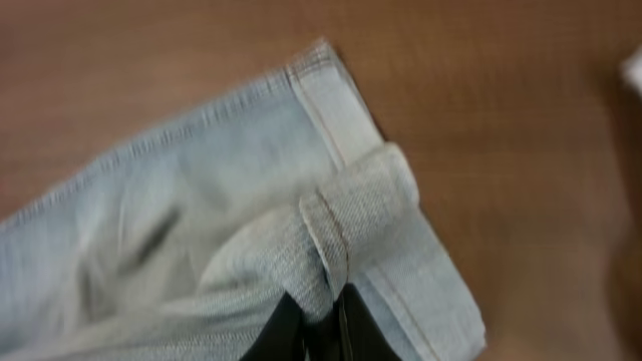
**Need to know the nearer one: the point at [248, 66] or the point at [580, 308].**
point at [580, 308]

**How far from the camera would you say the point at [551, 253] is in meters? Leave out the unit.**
0.17

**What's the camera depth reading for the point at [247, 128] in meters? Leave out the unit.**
0.23

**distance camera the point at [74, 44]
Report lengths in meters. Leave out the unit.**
0.33

